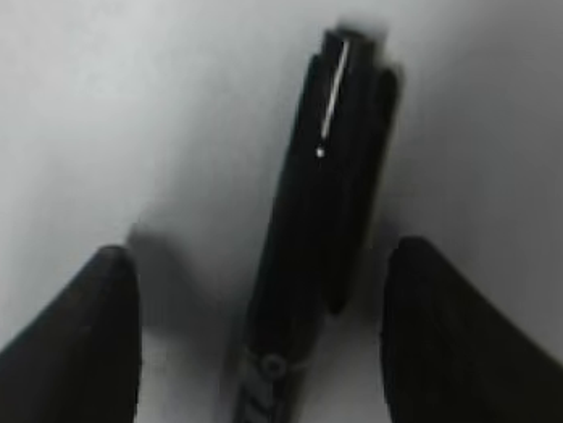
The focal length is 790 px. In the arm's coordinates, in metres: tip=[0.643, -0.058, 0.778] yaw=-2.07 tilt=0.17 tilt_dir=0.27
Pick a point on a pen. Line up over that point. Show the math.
Pen: pixel (321, 204)
Spot straight below the gripper: (266, 309)
Offset right in the picture: about 0.007 m
Offset up in the picture: about 0.020 m
Picture right, in the arm's axes = (cos(yaw), sin(yaw)) = (cos(-2.07), sin(-2.07)) = (-0.479, -0.878)
Picture up, in the arm's axes = (-sin(yaw), cos(yaw)) = (0.878, -0.479)
Move = offset right * picture right + offset up * picture up = 0.007 * (-0.479, -0.878) + 0.020 * (0.878, -0.479) = (0.014, -0.016) m
Target = tip + move = (0.643, -0.058) + (0.014, -0.016) = (0.657, -0.074) m
Distance to move = sqrt(0.014^2 + (-0.016)^2) = 0.021 m
Lined up before moving (within 0.02 m)? 0.021 >= 0.02, so no
